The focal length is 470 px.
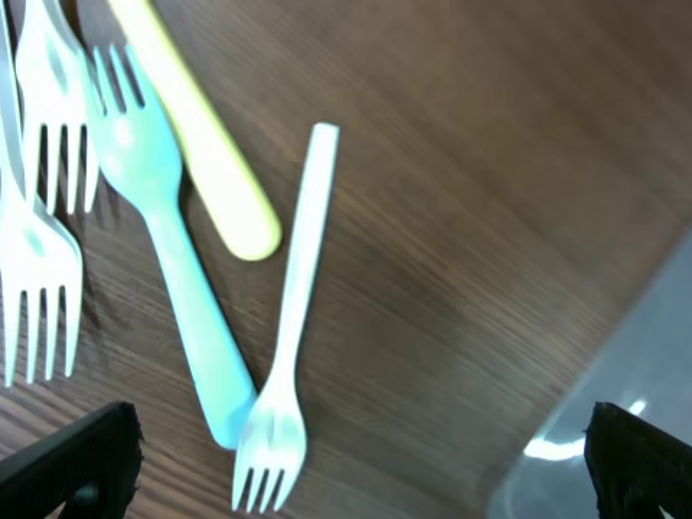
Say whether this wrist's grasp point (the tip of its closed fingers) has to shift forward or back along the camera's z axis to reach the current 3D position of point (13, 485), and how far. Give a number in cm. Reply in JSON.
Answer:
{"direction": "back", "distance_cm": 3.0}

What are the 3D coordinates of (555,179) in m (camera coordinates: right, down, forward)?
(0.097, -0.037, 0.212)

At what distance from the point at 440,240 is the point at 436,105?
0.186 ft

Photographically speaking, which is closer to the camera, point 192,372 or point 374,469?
point 192,372

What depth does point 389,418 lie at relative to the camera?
0.691ft

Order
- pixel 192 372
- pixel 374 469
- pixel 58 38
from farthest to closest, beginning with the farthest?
pixel 374 469, pixel 192 372, pixel 58 38

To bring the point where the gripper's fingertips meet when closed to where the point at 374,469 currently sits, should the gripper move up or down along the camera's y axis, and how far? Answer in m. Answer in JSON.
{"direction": "down", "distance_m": 0.062}

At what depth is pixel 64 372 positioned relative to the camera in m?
0.18

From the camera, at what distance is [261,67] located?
179mm

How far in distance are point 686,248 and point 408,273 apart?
15.2 cm

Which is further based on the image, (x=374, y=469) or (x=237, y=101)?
(x=374, y=469)

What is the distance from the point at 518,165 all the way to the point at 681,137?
3.63 inches

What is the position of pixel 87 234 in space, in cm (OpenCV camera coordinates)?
(-9.4, -0.9, 17.4)

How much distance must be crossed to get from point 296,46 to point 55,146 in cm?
9.3

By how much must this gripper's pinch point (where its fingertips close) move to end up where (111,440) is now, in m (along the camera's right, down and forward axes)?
(-0.046, -0.001, -0.008)

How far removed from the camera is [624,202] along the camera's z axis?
0.726 ft

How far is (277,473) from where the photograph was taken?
19.0cm

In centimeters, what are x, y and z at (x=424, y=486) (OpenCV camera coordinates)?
(3.8, 10.8, 22.0)

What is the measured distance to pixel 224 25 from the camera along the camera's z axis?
0.571 feet

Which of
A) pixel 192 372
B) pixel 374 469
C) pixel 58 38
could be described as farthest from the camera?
pixel 374 469

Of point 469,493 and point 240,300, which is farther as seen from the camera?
point 469,493

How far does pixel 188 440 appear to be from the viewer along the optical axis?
19.3cm

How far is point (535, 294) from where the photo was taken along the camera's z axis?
218mm

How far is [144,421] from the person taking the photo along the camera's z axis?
0.617 ft

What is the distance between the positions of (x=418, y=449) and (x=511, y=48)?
0.604ft

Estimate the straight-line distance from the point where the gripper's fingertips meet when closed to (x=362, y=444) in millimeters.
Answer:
125
